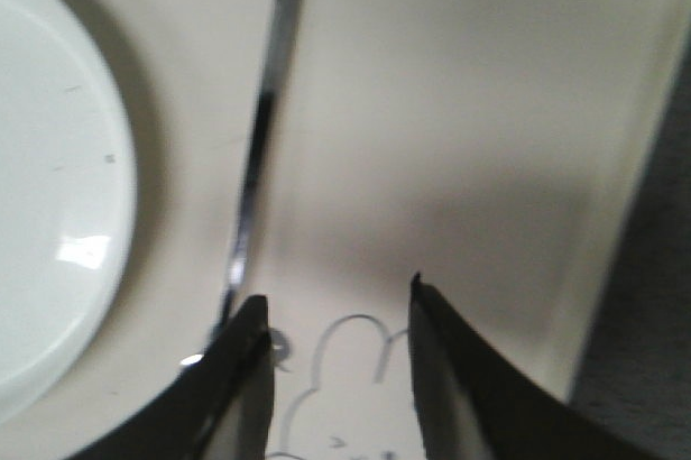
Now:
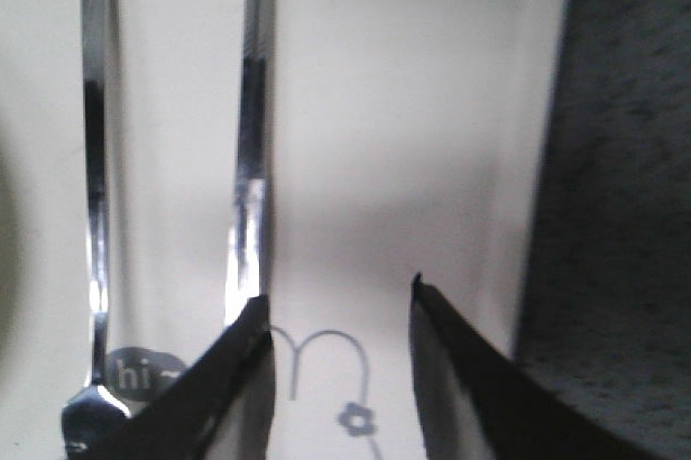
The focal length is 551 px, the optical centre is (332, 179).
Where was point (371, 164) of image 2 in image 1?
[484, 194]
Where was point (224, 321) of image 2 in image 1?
[332, 307]
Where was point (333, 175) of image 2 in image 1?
[450, 198]
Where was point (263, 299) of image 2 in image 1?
on the gripper
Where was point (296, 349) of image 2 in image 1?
[391, 340]
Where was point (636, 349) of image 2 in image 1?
[671, 376]
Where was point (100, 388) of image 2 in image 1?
hidden
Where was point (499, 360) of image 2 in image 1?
on the gripper
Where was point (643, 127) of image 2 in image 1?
out of view
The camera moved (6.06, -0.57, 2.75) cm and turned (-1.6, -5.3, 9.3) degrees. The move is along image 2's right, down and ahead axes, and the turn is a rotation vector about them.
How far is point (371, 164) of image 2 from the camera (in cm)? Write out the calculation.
In image 1: (484, 194)
Lens distortion: small
Without the rotation = (484, 194) rotated by (1.6, 5.3, -9.3) degrees = (539, 149)
Disparity in x = 539 - 371 = 168 px
Pixels from centre = 539 - 332 = 207 px
Depth = (focal length · move right - pixels from centre · move ahead) / disparity = (551 · 6.06 - 207 · 2.75) / 168 = (3339.06 - 569.25) / 168 = 2769.81 / 168 = 16.5 cm
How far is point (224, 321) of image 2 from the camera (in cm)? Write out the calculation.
In image 1: (332, 307)
Lens distortion: small
Without the rotation = (332, 307) rotated by (1.6, 5.3, -9.3) degrees = (402, 286)
Disparity in x = 402 - 224 = 178 px
Pixels from centre = 402 - 332 = 70 px
Depth = (focal length · move right - pixels from centre · move ahead) / disparity = (551 · 6.06 - 70 · 2.75) / 178 = (3339.06 - 192.5) / 178 = 3146.56 / 178 = 17.7 cm
